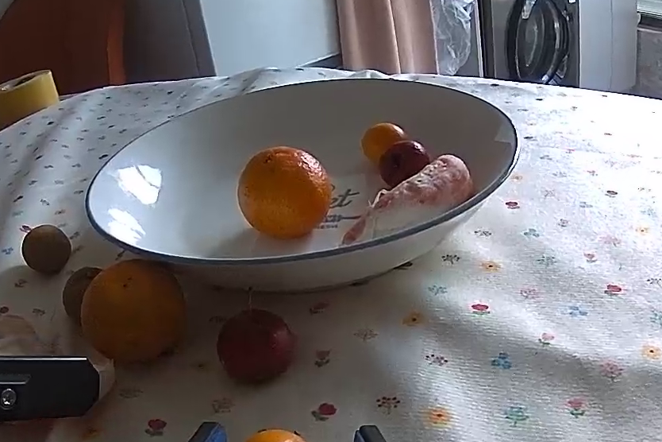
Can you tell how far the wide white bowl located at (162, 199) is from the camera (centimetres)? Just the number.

30.0

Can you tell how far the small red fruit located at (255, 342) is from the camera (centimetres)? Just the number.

19.8

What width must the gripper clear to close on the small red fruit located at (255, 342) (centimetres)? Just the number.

2.6

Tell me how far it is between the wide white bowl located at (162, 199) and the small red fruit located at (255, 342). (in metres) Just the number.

0.133

